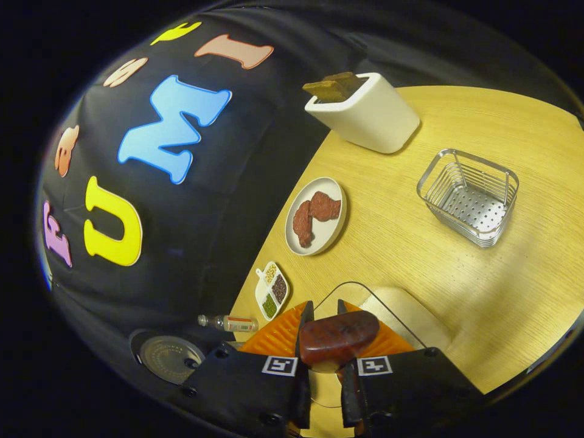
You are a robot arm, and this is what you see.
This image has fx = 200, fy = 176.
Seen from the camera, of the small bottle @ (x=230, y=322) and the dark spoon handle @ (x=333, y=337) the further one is the small bottle.
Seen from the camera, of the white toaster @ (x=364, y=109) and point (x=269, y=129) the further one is point (x=269, y=129).
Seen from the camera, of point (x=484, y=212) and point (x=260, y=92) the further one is point (x=260, y=92).
